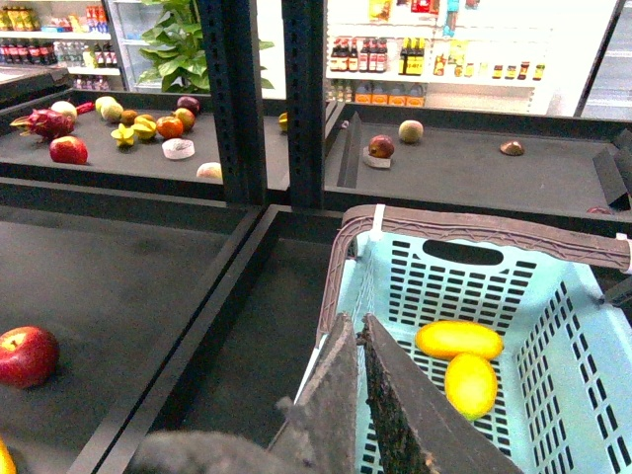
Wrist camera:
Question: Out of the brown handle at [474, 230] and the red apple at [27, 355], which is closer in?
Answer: brown handle

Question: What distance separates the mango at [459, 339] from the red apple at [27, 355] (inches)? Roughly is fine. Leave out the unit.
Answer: 23

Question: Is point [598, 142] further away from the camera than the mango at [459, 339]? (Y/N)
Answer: Y

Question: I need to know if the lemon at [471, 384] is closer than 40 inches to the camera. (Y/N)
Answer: Y

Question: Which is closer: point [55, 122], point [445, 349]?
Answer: point [445, 349]

